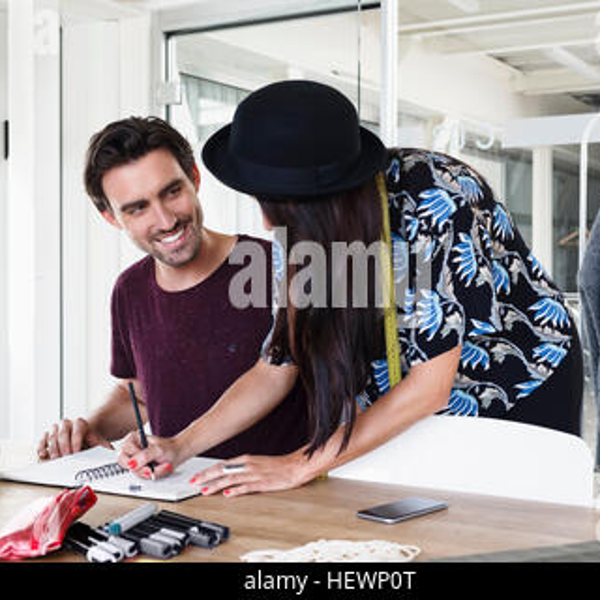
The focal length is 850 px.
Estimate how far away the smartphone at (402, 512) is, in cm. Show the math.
Opposite edges: (365, 519), (440, 501)
True size across the view ≈ 10.1 cm
Size in the image = √((440 − 365)² + (519 − 501)²) = 77 px
Depth = focal length × true size / size in the image = 850 × 10.1 / 77 = 111.5 cm
